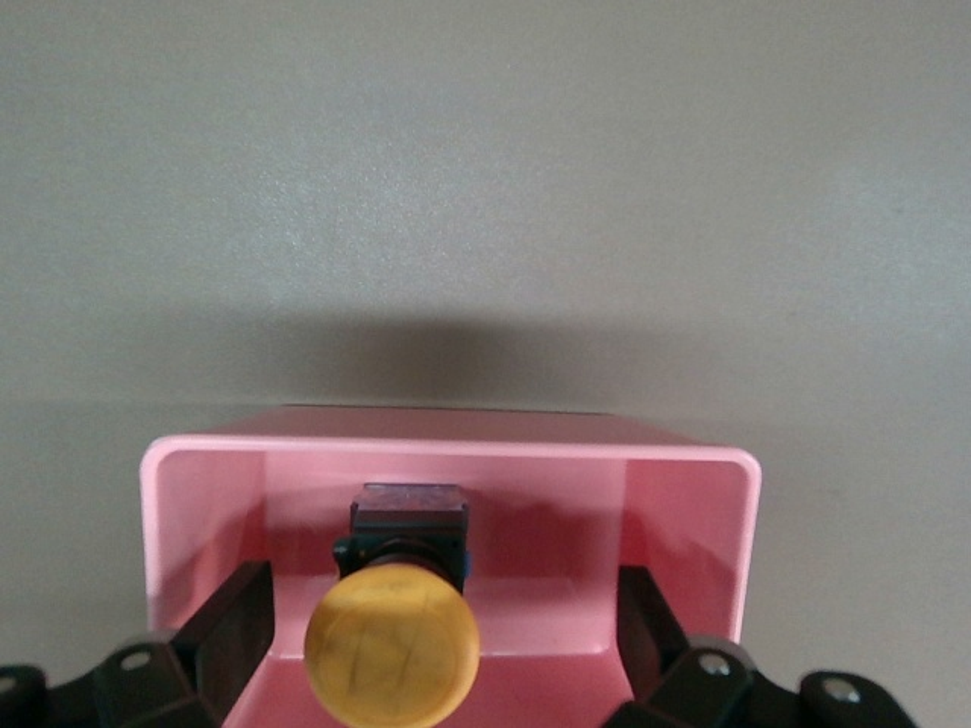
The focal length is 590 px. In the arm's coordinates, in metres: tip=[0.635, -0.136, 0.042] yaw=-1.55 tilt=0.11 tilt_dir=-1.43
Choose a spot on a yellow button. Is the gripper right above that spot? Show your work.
Yellow button: pixel (392, 636)
Where the gripper would land: (450, 579)
Error right in the picture ≈ -0.014 m
Error up in the picture ≈ 0.008 m (measured parallel to the ground, though from here the point appears below the landing spot)
Picture right, in the arm's axes = (cos(yaw), sin(yaw)) = (cos(-1.55), sin(-1.55)) = (0.021, -1.000)
Picture up, in the arm's axes = (-sin(yaw), cos(yaw)) = (1.000, 0.021)
Move = error right × picture right + error up × picture up = -0.014 × (0.021, -1.000) + 0.008 × (1.000, 0.021) = (0.008, 0.014) m
Target = tip + move = (0.635, -0.136) + (0.008, 0.014) = (0.643, -0.122) m
Length of the move = √(0.008² + 0.014²) = 0.016 m
Lined up (within 0.02 m)? 0.016 < 0.02, so yes
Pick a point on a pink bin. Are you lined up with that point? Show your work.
Pink bin: pixel (578, 496)
Where the gripper would land: (450, 579)
Error right in the picture ≈ 0.050 m
Error up in the picture ≈ 0.006 m
Picture right, in the arm's axes = (cos(yaw), sin(yaw)) = (cos(-1.55), sin(-1.55)) = (0.021, -1.000)
Picture up, in the arm's axes = (-sin(yaw), cos(yaw)) = (1.000, 0.021)
Move = error right × picture right + error up × picture up = 0.050 × (0.021, -1.000) + 0.006 × (1.000, 0.021) = (0.007, -0.050) m
Target = tip + move = (0.635, -0.136) + (0.007, -0.050) = (0.642, -0.186) m
Length of the move = √(0.007² + (-0.050)²) = 0.050 m
Lined up (within 0.02 m)? 0.050 ≥ 0.02, so no
